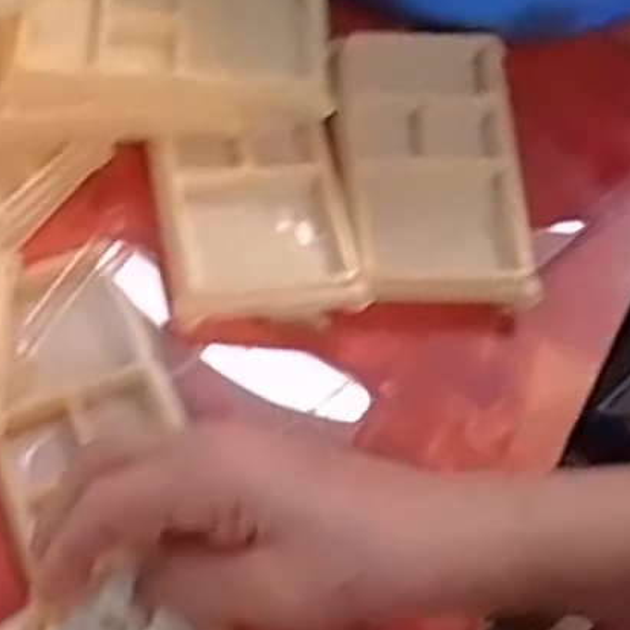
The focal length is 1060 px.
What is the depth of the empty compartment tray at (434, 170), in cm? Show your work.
Edge pixels: (410, 33), (450, 303)
Actual size ≈ 12.1 cm
Apparent size = √((450 - 410)² + (303 - 33)²) = 273 px
Depth = focal length × actual size / apparent size = 1060 × 12.1 / 273 = 47.0 cm
